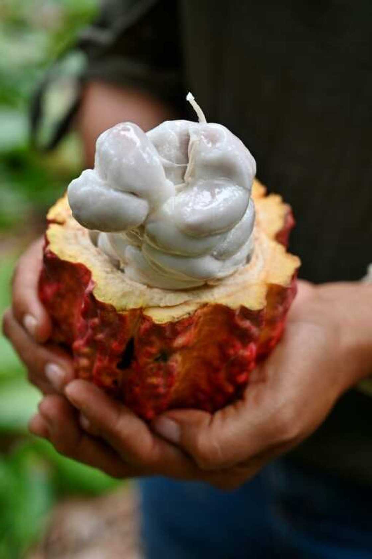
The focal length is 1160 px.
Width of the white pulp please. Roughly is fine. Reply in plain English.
To fit around the white pulp, the fingers should spread 66 mm.

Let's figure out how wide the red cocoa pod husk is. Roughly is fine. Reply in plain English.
The red cocoa pod husk measures 98 mm across.

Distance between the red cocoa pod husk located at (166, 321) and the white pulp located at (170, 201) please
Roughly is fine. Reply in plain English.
The real-world distance between the red cocoa pod husk located at (166, 321) and the white pulp located at (170, 201) is approximately 47 mm.

